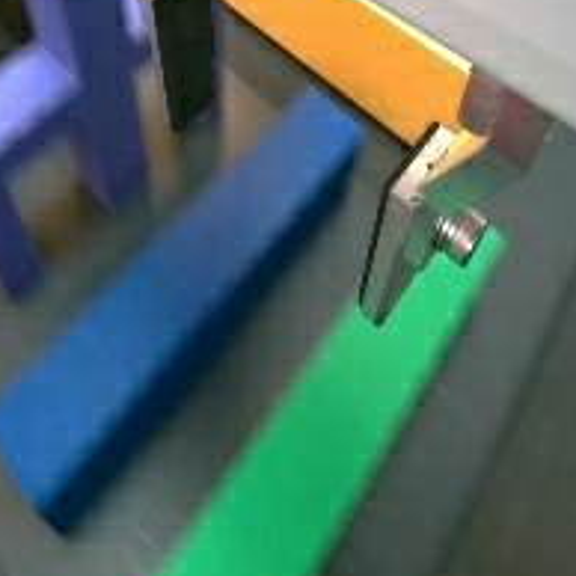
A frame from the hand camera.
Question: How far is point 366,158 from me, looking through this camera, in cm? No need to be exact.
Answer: Somewhere near 29 cm.

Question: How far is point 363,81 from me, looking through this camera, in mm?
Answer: Maybe 294 mm.

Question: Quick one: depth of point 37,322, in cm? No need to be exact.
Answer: The depth is 22 cm.

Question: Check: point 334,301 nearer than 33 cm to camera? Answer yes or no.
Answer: Yes.

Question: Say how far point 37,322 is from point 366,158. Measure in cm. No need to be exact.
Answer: I'd say 20 cm.

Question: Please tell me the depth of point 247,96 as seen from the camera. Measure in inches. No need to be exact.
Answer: About 12 in.

